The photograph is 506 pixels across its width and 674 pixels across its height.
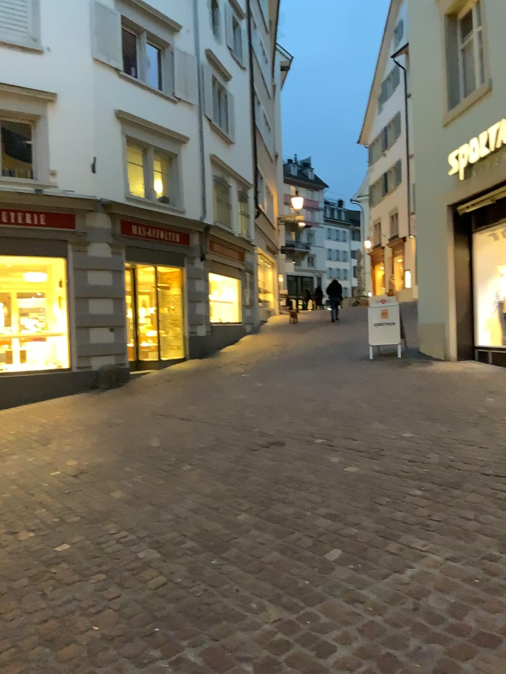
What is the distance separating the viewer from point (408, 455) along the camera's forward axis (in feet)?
13.3

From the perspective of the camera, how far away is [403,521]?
9.78ft

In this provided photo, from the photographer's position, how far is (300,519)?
321cm

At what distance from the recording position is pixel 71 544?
3.29 metres

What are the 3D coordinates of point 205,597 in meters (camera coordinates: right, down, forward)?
(-0.21, 1.19, 2.49)

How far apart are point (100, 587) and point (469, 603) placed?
169cm

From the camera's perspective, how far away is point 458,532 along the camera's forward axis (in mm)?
2781

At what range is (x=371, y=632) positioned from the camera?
2.08 metres

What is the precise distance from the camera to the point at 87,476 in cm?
471

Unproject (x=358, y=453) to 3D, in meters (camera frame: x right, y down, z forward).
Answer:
(0.81, 0.94, 4.27)

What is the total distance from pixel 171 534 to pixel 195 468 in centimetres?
125

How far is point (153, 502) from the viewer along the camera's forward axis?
3.83 metres

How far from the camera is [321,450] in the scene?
4.47 meters

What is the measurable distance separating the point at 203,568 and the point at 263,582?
1.20 ft

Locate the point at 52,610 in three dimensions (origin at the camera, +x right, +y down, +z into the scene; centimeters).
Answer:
(-92, 130, 258)
